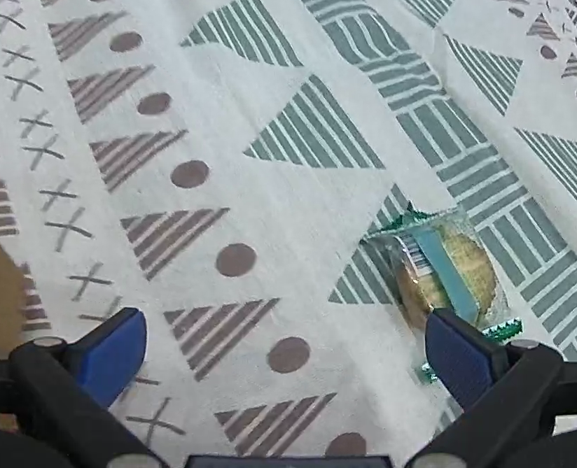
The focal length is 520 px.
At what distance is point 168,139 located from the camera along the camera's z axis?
9.81 inches

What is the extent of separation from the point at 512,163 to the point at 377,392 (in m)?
0.177

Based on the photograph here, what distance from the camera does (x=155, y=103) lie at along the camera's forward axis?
0.257m

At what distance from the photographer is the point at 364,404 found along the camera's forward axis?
0.700ft

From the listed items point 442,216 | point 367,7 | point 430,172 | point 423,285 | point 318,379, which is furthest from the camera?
point 367,7

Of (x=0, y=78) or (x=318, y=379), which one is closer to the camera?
(x=318, y=379)

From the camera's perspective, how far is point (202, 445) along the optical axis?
0.629 ft

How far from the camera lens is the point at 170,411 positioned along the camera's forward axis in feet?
0.641

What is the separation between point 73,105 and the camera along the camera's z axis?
0.816 ft

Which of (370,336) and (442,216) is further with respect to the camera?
(442,216)

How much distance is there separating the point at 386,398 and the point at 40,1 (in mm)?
293

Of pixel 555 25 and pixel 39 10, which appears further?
pixel 555 25

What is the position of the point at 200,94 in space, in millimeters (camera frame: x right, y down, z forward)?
(-47, -74, 269)

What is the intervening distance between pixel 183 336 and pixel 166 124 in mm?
107

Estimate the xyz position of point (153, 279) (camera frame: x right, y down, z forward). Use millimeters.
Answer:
(-57, 20, 217)

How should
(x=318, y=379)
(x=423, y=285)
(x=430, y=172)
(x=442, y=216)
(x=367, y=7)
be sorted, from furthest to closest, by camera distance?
(x=367, y=7), (x=430, y=172), (x=442, y=216), (x=423, y=285), (x=318, y=379)

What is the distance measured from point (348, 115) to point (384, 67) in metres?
0.055

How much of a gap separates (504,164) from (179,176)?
0.200 m

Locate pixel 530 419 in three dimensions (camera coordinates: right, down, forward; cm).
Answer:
(4.0, 3.2, 7.6)

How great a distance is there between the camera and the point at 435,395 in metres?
0.227

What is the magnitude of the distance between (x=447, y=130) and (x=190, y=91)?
0.156 metres

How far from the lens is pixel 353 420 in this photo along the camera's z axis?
0.208 meters

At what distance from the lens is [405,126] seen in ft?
0.988
